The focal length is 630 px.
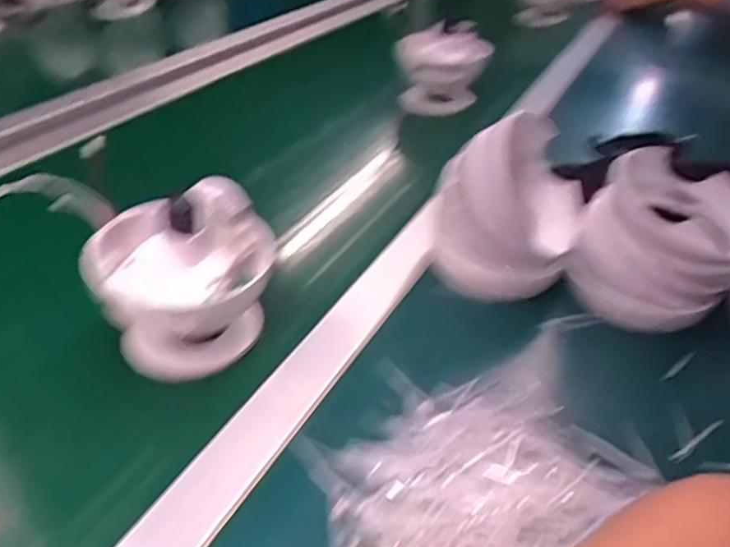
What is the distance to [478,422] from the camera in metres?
0.41

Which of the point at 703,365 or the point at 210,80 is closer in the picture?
the point at 703,365

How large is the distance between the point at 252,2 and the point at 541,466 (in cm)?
130.2

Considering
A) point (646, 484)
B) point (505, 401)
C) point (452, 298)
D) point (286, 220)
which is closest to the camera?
point (646, 484)

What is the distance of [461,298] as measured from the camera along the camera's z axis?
54.2cm

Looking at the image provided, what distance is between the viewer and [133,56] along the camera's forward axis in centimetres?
128.3

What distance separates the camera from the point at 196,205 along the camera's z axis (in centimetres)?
44.5

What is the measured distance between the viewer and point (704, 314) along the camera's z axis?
49.2cm

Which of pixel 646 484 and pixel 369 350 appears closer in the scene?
pixel 646 484

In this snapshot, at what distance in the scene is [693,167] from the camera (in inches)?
21.13

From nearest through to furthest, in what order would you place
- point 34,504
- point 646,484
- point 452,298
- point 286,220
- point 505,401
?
point 646,484 → point 505,401 → point 452,298 → point 34,504 → point 286,220

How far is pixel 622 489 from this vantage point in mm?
379

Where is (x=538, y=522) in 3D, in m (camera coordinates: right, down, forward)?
(0.096, 0.138, 0.351)

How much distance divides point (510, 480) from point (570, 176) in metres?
0.29

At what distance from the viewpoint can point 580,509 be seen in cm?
36.2

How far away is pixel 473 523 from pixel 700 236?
1.197ft

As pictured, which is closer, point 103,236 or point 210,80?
point 103,236

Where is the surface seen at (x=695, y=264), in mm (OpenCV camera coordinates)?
(239, -7, 458)

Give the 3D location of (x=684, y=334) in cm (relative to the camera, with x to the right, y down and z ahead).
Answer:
(24.8, 4.8, 49.4)

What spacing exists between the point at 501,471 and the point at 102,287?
0.27 meters

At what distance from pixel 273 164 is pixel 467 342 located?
46.4 cm

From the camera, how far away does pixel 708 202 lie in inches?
21.21

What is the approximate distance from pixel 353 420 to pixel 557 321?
198 millimetres
